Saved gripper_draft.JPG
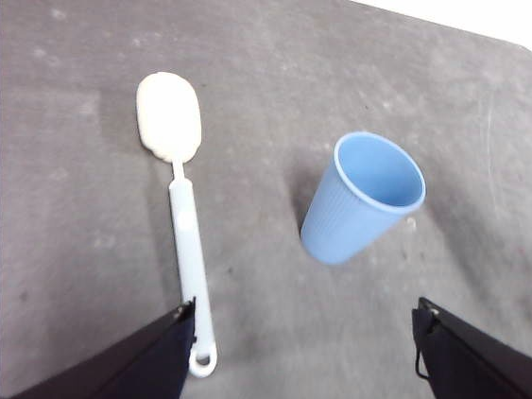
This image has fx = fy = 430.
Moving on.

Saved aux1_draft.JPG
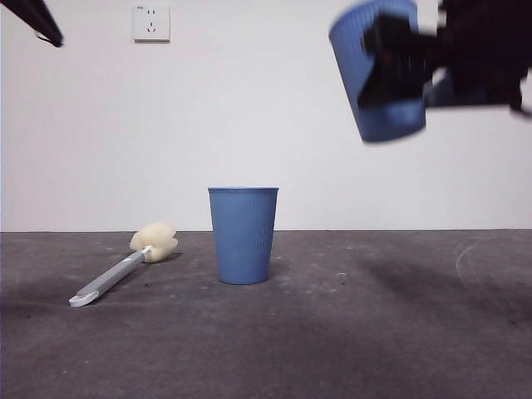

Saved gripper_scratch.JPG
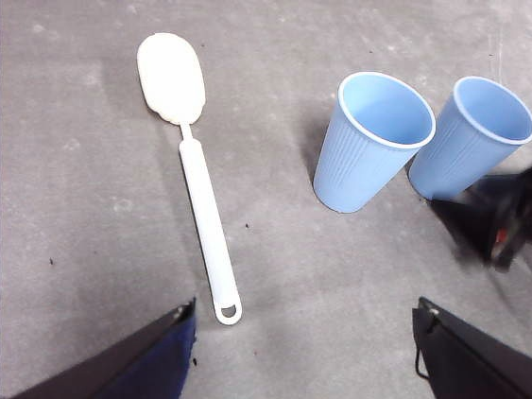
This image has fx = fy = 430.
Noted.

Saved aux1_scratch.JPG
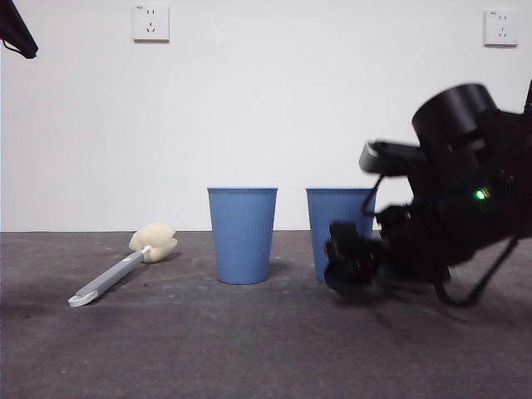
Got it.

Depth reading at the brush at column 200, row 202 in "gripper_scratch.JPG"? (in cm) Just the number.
34.6
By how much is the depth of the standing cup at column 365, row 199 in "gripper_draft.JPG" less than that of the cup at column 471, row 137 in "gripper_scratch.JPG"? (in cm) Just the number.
5.3
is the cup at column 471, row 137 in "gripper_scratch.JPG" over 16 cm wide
no
